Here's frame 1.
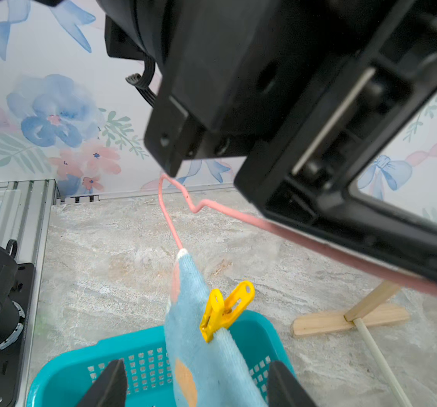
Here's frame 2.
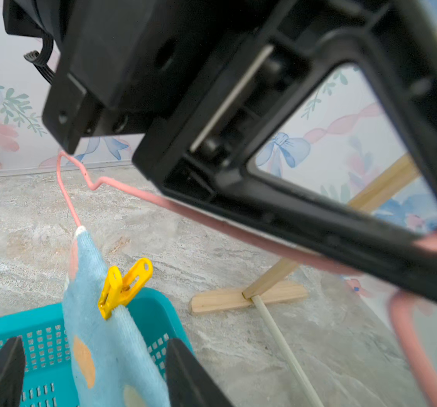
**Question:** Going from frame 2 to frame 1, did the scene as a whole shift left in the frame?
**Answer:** no

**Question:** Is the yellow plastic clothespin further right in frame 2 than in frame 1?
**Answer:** no

